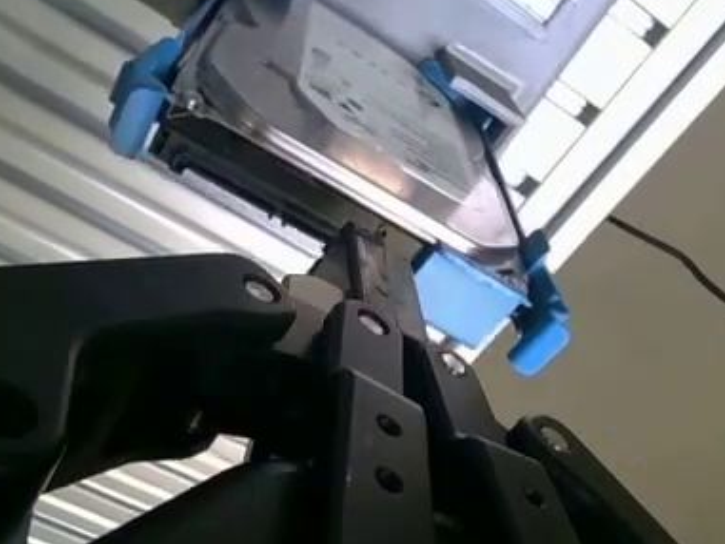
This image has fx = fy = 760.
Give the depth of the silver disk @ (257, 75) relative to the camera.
0.187 m.

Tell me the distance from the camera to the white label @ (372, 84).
0.238 m.

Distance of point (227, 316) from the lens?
0.101 m.

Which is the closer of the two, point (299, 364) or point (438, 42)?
Point (299, 364).

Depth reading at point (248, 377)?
0.109 m.

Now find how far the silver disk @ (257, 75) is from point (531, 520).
0.134 m.

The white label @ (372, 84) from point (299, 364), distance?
0.147 m.

